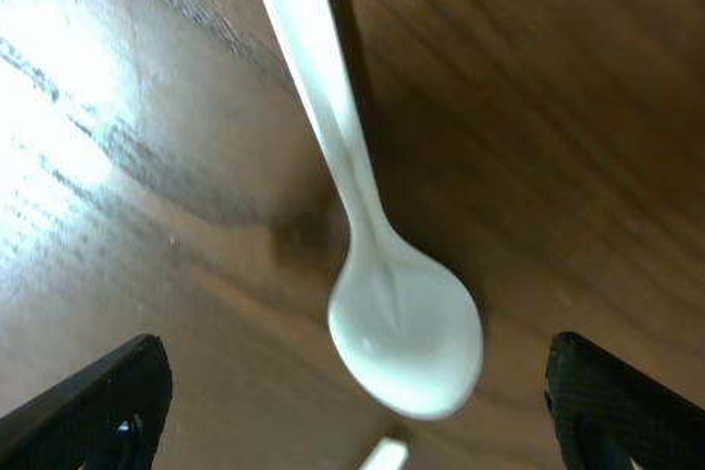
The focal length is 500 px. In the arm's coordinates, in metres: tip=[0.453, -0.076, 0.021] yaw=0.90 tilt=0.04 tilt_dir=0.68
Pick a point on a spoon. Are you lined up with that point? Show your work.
Spoon: pixel (406, 330)
Where the gripper would land: (343, 271)
Offset right in the picture ≈ 0.016 m
Offset up in the picture ≈ -0.019 m
Picture right, in the arm's axes = (cos(yaw), sin(yaw)) = (cos(0.90), sin(0.90)) = (0.622, 0.783)
Picture up, in the arm's axes = (-sin(yaw), cos(yaw)) = (-0.783, 0.622)
Move = offset right · picture right + offset up · picture up = 0.016 · (0.622, 0.783) + (-0.019) · (-0.783, 0.622) = (0.025, 0.001) m
New position = tip + move = (0.453, -0.076) + (0.025, 0.001) = (0.478, -0.075) m
Length of the move = √(0.025² + 0.001²) = 0.025 m
Lined up (within 0.02 m)? 0.025 ≥ 0.02, so no
